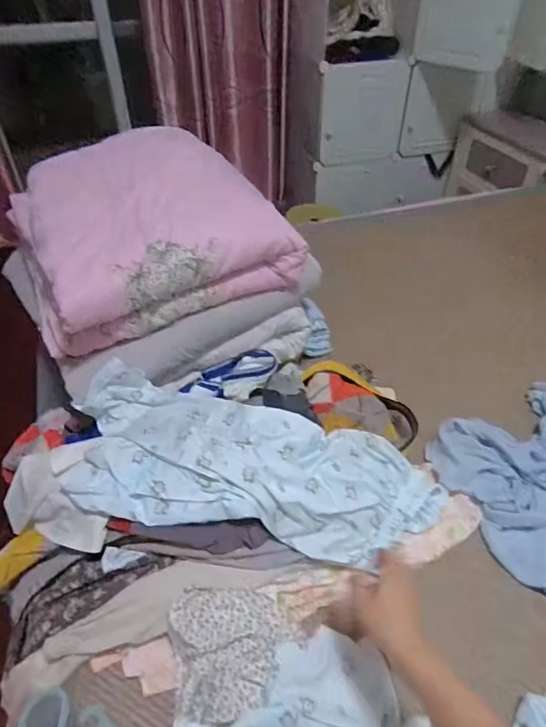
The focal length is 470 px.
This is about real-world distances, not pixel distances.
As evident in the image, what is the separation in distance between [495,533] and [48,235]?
32.81 inches

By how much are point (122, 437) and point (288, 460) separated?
0.236 metres

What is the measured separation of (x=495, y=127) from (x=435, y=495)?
75.11 inches

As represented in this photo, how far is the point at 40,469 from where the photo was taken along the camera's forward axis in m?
0.646

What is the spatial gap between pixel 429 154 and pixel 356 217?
1.858 ft

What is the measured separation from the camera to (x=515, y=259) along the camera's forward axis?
169.0 cm

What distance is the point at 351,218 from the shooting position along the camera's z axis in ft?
6.242

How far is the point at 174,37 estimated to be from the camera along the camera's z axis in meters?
1.928

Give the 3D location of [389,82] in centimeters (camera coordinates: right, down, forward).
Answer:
(49.5, -120.0, 199.5)

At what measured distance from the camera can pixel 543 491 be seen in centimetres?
72.1

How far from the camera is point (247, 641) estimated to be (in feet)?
1.804

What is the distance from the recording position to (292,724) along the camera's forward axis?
487mm

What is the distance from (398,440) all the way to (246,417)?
0.282 meters

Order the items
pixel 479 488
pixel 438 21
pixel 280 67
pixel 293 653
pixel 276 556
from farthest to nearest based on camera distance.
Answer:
pixel 280 67, pixel 438 21, pixel 479 488, pixel 276 556, pixel 293 653

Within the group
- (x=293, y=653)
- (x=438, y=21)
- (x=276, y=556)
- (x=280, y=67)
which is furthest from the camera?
(x=280, y=67)

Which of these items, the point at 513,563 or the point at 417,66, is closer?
the point at 513,563

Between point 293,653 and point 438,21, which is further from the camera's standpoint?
point 438,21

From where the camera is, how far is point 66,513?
610 mm

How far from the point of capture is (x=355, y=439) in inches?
26.42

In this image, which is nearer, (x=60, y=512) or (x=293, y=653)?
(x=293, y=653)

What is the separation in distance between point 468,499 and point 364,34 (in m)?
1.948

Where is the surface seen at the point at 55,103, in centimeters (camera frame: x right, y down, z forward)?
(-88.7, -105.9, 190.6)

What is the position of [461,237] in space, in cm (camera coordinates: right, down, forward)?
(71.7, -47.9, 178.4)
